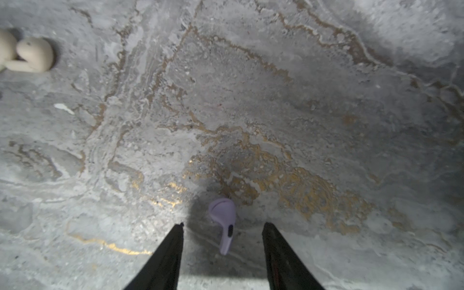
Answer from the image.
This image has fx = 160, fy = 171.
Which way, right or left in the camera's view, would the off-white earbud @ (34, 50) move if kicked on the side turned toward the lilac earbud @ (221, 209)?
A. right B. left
B.
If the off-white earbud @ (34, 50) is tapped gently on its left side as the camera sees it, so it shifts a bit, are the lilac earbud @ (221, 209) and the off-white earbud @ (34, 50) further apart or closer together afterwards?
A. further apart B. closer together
B.
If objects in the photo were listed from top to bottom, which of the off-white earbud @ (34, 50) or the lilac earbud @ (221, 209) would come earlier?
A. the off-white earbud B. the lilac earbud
A.
